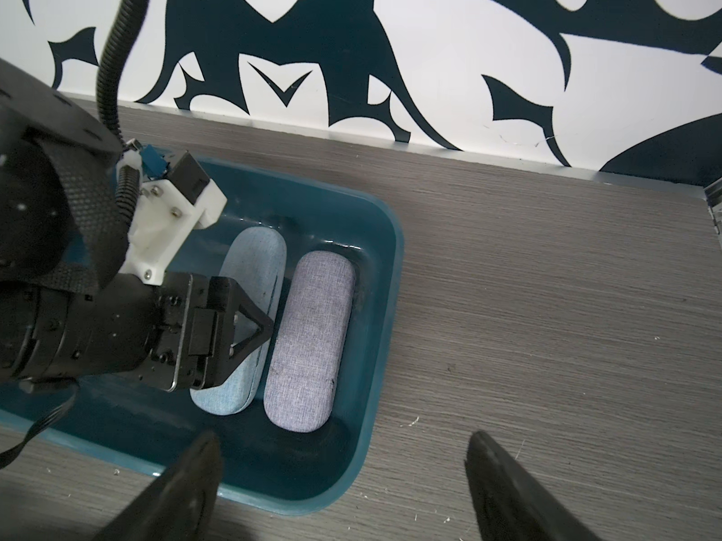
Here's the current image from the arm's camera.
Please report the distance between the lens and the point at 63,524.
Answer: 24.2 cm.
What distance is the point at 127,483 from the camera at?
Answer: 25.6 cm.
From where this photo was taken, how far away is the point at 463,292?
Answer: 33.8 cm.
Distance from camera: which is greater, the point at 213,461 or the point at 567,390?
Answer: The point at 567,390.
Find the depth of the point at 233,425.
Answer: 26.7 cm.
What distance is there between the point at 463,292 and the point at 127,483?
Answer: 36.0 cm.
